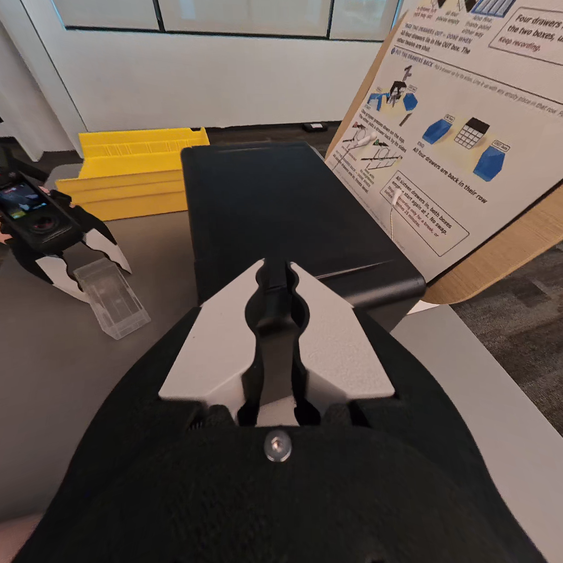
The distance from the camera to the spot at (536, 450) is 29 cm.
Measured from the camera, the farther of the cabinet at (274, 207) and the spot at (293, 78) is the spot at (293, 78).
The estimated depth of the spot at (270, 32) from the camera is 221 cm.
